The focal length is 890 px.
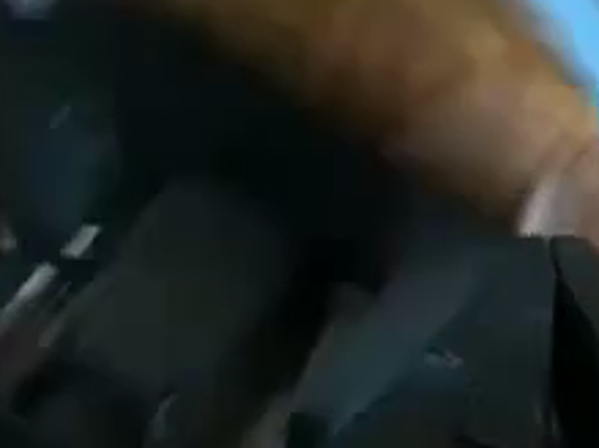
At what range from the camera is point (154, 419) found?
155 mm

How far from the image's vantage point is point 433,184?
0.185 meters

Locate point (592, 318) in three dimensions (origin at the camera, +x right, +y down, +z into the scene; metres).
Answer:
(0.027, 0.009, 0.079)

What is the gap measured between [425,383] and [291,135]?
0.393 ft

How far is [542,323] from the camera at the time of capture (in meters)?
0.079

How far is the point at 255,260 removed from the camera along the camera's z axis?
16.5 centimetres

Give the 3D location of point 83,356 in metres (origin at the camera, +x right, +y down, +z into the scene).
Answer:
(-0.034, 0.021, 0.157)

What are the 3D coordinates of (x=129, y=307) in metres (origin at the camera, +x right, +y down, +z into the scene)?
(-0.027, 0.013, 0.159)

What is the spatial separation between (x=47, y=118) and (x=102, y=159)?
0.015 meters

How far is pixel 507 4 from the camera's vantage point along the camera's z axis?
14.6 centimetres

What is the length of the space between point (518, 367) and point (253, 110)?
0.124 meters

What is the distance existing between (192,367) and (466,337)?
0.287ft

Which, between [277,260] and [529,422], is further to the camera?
[277,260]

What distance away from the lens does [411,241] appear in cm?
18.1

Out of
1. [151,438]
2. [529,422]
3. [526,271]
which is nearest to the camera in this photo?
[529,422]

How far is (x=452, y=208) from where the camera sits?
18.3cm

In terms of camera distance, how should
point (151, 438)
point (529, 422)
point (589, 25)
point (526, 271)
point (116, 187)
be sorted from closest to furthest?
point (529, 422) < point (526, 271) < point (589, 25) < point (151, 438) < point (116, 187)

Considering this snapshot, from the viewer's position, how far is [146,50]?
7.43 inches

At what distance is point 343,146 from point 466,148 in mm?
26

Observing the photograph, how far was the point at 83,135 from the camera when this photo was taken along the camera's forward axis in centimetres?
20.2

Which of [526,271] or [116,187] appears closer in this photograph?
[526,271]

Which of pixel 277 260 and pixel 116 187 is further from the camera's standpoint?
pixel 116 187
